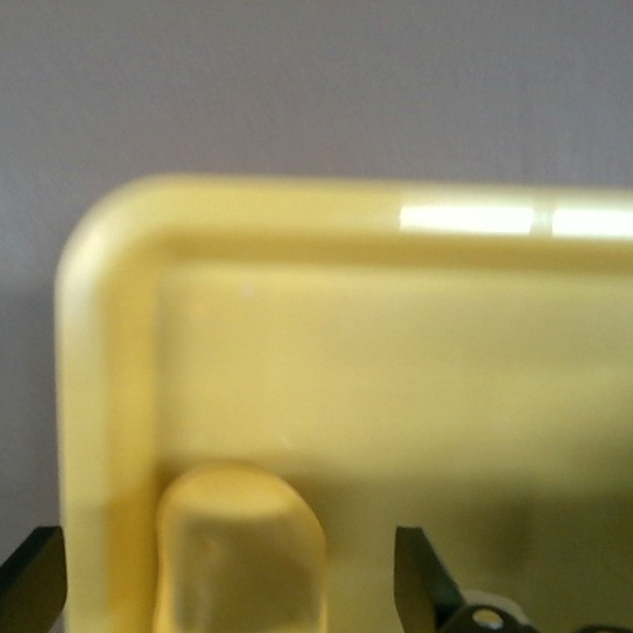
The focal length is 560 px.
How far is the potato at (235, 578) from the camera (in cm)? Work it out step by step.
True size: about 5.8 cm
Edges: (157, 578), (325, 578)
Size in the image = 325 - 157 = 168 px
Distance = focal length * true size / size in the image = 560 * 5.8 / 168 = 19.3 cm
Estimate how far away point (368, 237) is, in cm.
18.8
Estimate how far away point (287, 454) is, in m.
0.21
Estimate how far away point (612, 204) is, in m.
0.17
